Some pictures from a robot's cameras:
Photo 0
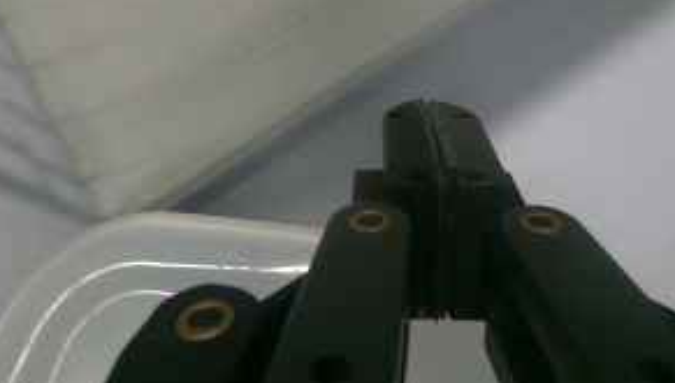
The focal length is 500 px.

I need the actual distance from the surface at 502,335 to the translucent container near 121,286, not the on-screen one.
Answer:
4.7 inches
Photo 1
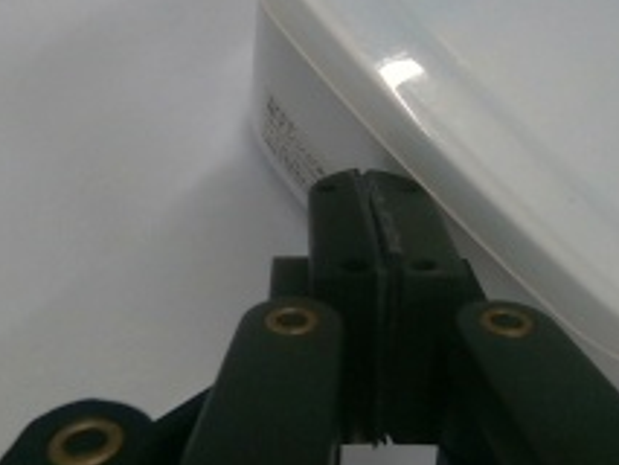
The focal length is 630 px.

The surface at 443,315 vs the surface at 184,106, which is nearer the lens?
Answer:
the surface at 443,315
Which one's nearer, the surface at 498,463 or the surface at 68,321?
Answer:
the surface at 498,463
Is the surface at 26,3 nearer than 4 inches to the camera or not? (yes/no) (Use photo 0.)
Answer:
no
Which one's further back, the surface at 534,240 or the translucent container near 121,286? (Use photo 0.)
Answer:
the translucent container near 121,286
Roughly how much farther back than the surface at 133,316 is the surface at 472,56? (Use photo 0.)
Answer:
0.9 inches
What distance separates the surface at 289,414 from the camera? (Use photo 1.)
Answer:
2.4 inches
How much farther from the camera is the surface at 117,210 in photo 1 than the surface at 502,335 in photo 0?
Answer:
2.5 inches
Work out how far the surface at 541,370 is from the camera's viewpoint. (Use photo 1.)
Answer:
2.6 inches
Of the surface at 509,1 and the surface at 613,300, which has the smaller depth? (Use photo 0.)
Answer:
the surface at 613,300
